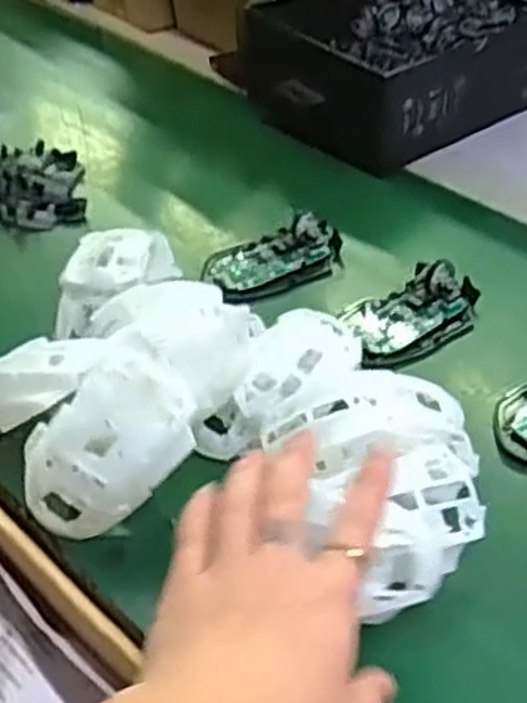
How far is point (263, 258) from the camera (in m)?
0.678
